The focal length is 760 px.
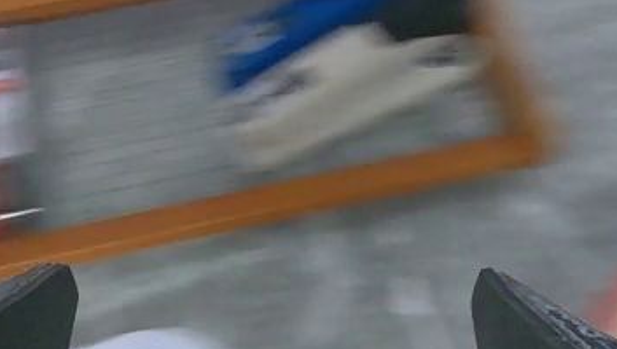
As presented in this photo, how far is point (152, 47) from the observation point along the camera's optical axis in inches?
18.37

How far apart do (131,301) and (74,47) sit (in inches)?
6.82

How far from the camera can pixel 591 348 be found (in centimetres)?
10.1

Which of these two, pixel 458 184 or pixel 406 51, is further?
pixel 458 184

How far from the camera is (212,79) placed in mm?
453

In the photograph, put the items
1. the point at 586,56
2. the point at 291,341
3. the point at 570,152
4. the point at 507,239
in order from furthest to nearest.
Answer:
the point at 586,56 > the point at 570,152 > the point at 507,239 > the point at 291,341

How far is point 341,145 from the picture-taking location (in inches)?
16.82

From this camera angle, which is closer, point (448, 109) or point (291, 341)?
point (291, 341)

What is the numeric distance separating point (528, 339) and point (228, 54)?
0.32 m

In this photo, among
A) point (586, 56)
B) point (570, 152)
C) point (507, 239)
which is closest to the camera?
point (507, 239)

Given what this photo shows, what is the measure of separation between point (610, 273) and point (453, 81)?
5.29 inches

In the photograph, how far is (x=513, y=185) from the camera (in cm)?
42.0

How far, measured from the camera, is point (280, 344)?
14.67 inches

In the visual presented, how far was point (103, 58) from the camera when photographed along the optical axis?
0.46 m

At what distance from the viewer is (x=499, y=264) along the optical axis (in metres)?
0.40

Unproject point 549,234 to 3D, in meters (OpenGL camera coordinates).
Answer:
(0.129, -0.032, -0.404)

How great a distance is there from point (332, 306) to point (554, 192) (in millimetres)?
140

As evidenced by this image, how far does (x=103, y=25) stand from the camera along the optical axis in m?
0.48

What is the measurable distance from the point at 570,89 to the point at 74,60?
30.1cm

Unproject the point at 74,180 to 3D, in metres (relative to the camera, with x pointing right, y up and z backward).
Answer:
(-0.131, -0.004, -0.420)

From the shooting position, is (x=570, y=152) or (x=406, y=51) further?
(x=570, y=152)

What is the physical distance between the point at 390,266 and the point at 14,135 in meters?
0.21

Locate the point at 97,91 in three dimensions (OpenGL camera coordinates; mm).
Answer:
(-126, 49, -450)
